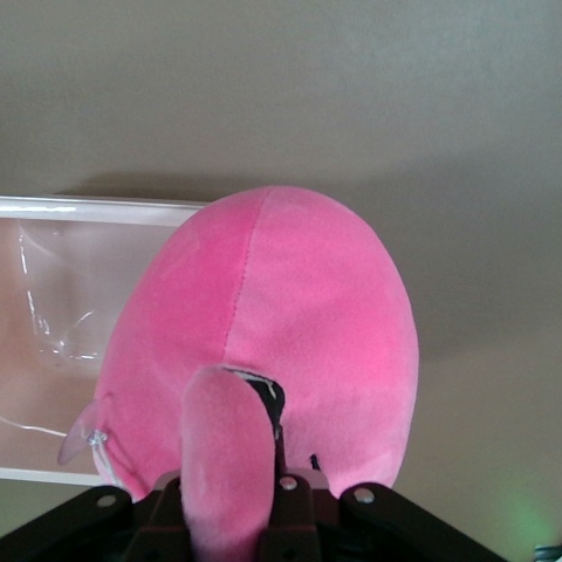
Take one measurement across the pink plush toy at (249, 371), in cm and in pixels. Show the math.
True span ≈ 13.9 cm
Endpoints: (96, 453), (404, 289)
Span in the image = √((404 - 96)² + (453 - 289)²) = 349 px
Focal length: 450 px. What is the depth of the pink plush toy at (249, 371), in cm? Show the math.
Distance = focal length × true span / span in the image = 450 × 13.9 / 349 = 17.9 cm
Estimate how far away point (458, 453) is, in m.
0.530
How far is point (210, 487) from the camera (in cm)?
10.0
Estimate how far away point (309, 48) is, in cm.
38.2
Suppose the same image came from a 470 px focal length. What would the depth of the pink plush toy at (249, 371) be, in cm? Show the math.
Distance = focal length × true span / span in the image = 470 × 13.9 / 349 = 18.7 cm
